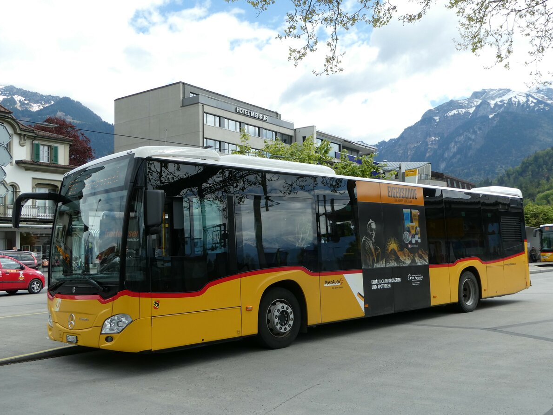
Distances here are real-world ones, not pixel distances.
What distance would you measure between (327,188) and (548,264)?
3987 centimetres

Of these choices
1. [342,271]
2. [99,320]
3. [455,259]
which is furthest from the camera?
[455,259]

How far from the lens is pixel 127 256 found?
6.84 meters

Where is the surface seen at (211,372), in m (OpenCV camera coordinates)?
(-0.86, 2.20, 7.00)

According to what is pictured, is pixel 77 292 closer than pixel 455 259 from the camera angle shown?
Yes

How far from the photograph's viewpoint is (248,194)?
27.3 ft

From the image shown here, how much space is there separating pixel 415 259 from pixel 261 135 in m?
57.9

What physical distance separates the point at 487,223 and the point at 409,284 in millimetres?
3926

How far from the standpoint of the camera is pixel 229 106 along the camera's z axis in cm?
6368

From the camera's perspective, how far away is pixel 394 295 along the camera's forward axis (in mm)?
10654

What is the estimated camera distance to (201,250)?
7.49 meters

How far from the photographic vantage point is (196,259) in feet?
24.3

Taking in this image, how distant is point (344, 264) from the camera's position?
968cm

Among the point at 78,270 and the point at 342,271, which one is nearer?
the point at 78,270

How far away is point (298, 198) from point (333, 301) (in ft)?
6.43

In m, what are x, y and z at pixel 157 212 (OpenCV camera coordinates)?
(-1.54, 0.06, 6.77)

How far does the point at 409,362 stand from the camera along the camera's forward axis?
7.29 metres

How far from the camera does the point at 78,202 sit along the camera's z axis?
307 inches

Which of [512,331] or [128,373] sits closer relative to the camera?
[128,373]

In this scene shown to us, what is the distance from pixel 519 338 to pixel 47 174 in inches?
1543

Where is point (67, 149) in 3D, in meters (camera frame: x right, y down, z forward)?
(-17.32, -4.80, 43.49)

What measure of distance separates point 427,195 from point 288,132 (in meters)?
61.8

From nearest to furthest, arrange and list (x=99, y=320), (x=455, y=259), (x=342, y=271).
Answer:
(x=99, y=320) < (x=342, y=271) < (x=455, y=259)
